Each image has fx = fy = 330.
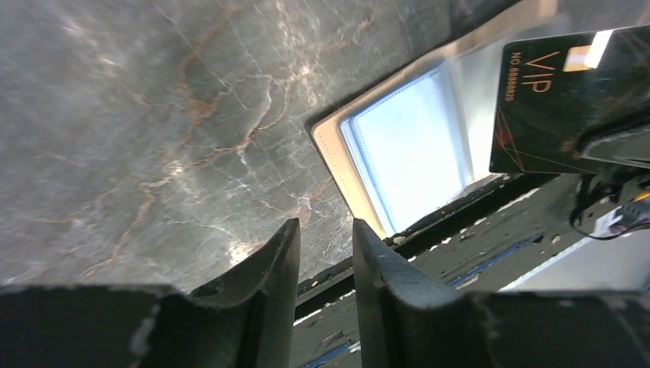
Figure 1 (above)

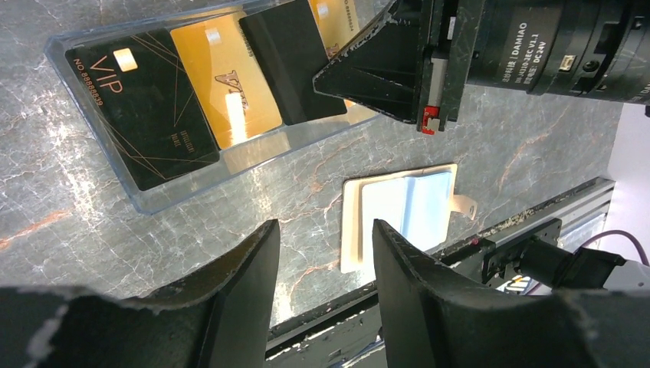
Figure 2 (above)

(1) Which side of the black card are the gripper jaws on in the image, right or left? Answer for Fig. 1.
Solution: left
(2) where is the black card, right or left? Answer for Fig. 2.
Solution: left
